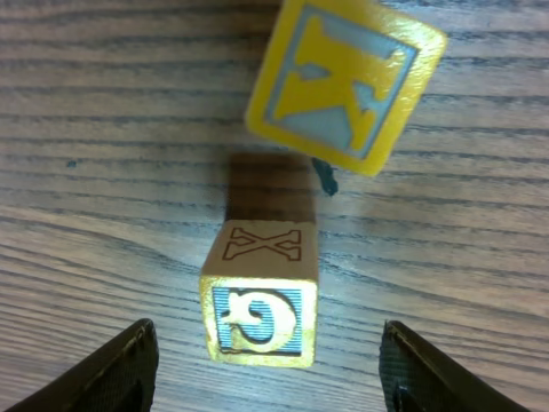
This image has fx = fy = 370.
Q1. Is the gap between the fingertips and the yellow-faced block at (352, 56) smaller than 1.9 inches?
A1. No.

